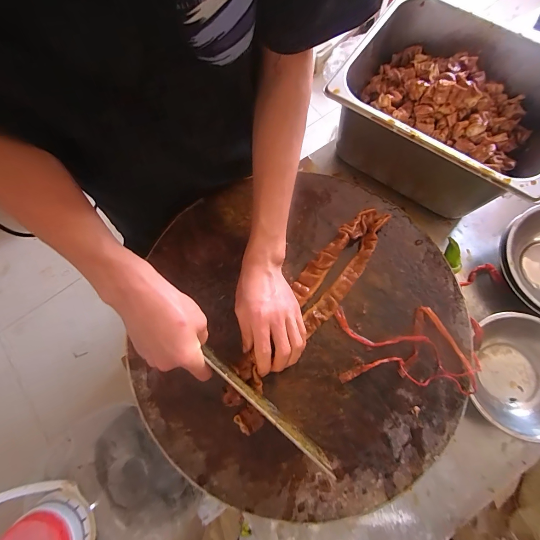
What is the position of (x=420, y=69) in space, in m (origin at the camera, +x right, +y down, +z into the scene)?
(0.242, -0.323, 0.478)

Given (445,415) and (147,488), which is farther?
(147,488)

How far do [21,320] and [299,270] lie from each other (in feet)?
4.910

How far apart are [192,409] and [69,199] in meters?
0.278

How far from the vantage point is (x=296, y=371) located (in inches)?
15.32

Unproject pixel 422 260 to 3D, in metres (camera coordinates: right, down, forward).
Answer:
(0.221, -0.014, 0.428)

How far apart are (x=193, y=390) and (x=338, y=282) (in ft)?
0.782

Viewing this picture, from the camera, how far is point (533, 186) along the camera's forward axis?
14.68 inches

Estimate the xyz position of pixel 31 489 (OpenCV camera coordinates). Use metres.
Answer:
(-0.300, 0.275, 0.373)

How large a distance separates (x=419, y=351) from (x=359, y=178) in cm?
33.0

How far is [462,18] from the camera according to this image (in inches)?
18.56

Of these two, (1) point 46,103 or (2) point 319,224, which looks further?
(2) point 319,224

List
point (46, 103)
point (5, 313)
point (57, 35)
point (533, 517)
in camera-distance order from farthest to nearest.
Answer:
point (5, 313) → point (533, 517) → point (46, 103) → point (57, 35)

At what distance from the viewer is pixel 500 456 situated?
433 millimetres

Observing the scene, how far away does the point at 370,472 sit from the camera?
35.8 centimetres

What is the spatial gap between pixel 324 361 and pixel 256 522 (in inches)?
10.04

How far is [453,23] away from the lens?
480 millimetres

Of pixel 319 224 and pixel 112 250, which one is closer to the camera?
pixel 112 250

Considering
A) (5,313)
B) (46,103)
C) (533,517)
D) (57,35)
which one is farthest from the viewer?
(5,313)

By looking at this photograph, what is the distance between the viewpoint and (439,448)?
36.1cm

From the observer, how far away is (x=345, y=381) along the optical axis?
385mm

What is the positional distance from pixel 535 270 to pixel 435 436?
0.357 m

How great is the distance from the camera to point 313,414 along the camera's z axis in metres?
0.373
